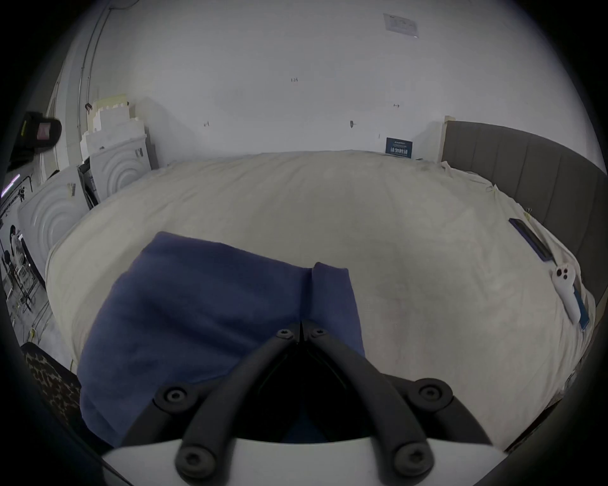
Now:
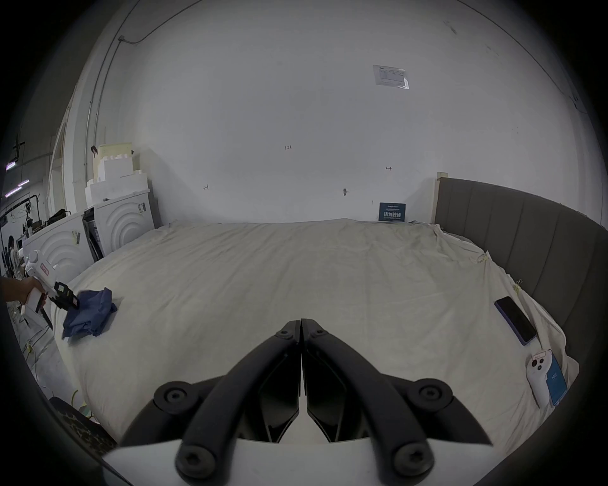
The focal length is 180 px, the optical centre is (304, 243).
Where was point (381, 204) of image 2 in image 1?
[388, 139]
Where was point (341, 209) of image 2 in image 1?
[347, 141]
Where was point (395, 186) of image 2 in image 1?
[403, 123]
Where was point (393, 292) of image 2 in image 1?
[412, 189]
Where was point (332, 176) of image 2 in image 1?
[339, 108]
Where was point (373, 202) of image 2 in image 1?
[380, 136]
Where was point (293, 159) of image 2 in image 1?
[299, 91]
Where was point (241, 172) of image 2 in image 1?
[244, 105]
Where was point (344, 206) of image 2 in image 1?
[351, 138]
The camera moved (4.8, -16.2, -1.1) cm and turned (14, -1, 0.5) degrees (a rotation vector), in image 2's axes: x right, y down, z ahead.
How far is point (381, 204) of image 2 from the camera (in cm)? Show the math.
Same point in image 1: (388, 139)
Lens distortion: too large to triangulate
Estimated depth ≈ 103.5 cm
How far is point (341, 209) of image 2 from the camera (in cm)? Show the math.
Same point in image 1: (347, 141)
Lens distortion: too large to triangulate
Estimated depth ≈ 108.6 cm
